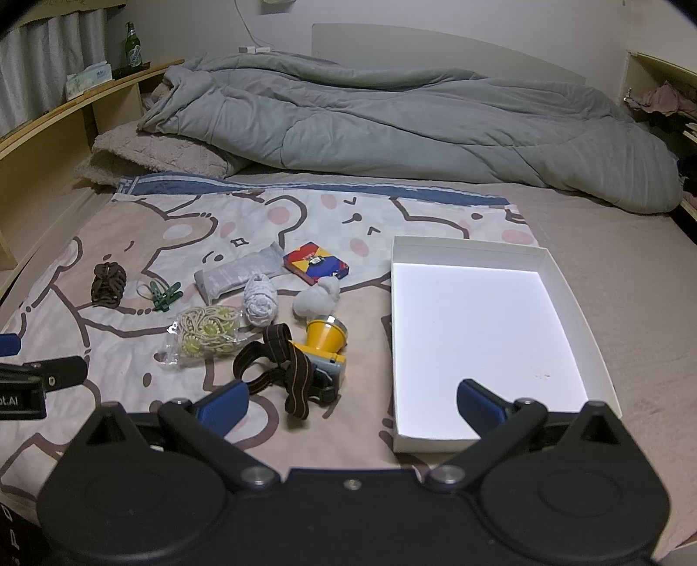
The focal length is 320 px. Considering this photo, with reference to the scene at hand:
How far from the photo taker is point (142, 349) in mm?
372

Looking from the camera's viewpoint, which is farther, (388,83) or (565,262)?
(388,83)

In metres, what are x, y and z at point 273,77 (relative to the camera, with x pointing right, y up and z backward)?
(-0.248, 0.675, -0.785)

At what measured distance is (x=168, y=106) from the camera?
1.935 ft

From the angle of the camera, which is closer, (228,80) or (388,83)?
(228,80)

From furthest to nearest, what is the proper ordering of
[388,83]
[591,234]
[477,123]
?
1. [388,83]
2. [477,123]
3. [591,234]

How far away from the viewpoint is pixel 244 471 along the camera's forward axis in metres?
0.055

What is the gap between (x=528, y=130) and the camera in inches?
28.80

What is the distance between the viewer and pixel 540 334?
1.357 ft

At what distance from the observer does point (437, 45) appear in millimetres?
920

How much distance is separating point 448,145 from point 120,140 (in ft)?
2.863

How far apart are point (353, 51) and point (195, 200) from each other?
0.877m

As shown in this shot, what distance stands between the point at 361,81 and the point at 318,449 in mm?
1033

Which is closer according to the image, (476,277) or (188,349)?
(188,349)

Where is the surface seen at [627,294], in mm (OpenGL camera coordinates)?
(565, 12, -493)

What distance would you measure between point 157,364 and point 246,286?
0.543 ft

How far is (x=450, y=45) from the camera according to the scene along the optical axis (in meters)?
0.915

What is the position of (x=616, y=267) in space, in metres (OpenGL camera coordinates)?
(0.594, 0.073, -0.553)

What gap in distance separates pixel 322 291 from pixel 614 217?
2.963ft

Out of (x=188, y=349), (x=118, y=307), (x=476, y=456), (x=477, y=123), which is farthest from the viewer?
(x=477, y=123)

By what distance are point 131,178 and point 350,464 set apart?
0.845 metres

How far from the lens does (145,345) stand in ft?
1.235

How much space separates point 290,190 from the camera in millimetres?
625
